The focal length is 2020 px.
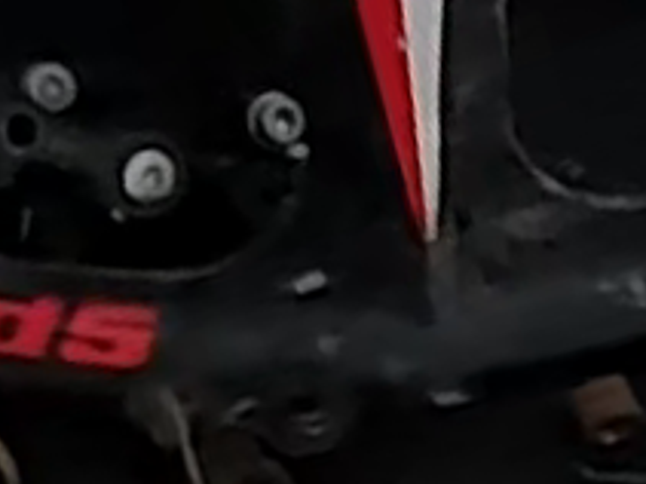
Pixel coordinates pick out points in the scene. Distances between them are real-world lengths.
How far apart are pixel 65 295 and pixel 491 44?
0.100 meters

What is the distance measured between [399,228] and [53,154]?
69mm

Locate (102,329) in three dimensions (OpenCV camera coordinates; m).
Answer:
(-0.045, 0.018, 0.407)

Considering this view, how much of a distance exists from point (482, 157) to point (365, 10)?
4.5 cm

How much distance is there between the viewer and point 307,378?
407mm

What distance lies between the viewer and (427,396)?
16.39 inches

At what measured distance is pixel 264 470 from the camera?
0.398m

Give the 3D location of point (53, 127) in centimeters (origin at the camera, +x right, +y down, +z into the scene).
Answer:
(-5.1, -2.2, 38.5)

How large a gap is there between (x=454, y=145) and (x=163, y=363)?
75mm

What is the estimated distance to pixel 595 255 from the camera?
1.357 ft

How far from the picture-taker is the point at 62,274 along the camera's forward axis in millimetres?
402

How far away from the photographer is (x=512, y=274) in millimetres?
413

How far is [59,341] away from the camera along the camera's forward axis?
0.405 meters

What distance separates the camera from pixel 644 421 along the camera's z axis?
0.409m

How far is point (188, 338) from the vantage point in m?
0.409

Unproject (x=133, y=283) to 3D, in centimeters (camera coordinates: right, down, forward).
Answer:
(-3.8, 0.8, 40.7)
